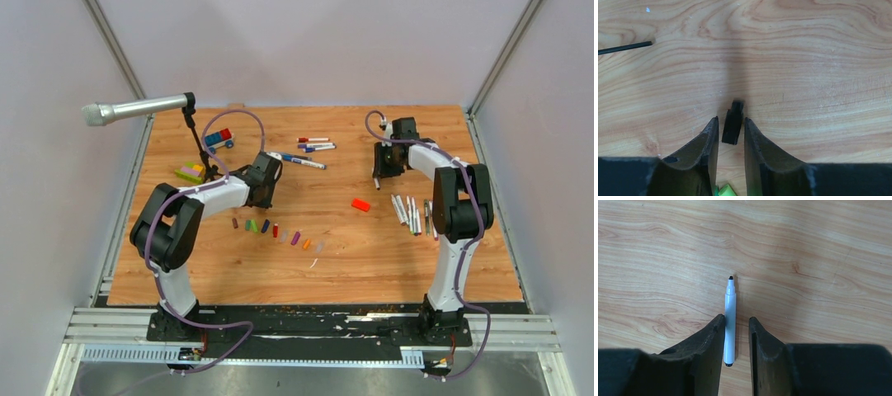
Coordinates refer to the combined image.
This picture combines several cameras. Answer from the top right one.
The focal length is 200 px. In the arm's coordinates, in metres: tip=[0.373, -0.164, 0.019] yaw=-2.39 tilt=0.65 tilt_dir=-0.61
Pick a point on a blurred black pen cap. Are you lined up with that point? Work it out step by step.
Blurred black pen cap: at (732, 125)
Where the gripper would land if lowered straight down: (732, 122)
Offset right in the image ≈ 0.001 m
Offset up in the image ≈ -0.002 m
Image right, in the arm's axes = (cos(yaw), sin(yaw)) = (cos(-2.39), sin(-2.39)) = (-0.731, -0.683)
Image up, in the arm's axes = (-sin(yaw), cos(yaw)) = (0.683, -0.731)
Move = offset right × image right + offset up × image up = 0.001 × (-0.731, -0.683) + (-0.002) × (0.683, -0.731) = (-0.002, 0.001) m
Goal = tip + move = (0.373, -0.164) + (-0.002, 0.001) = (0.371, -0.163) m
Length of the move = √((-0.002)² + 0.001²) = 0.002 m
Lined up (within 0.02 m)? 0.002 < 0.02, so yes
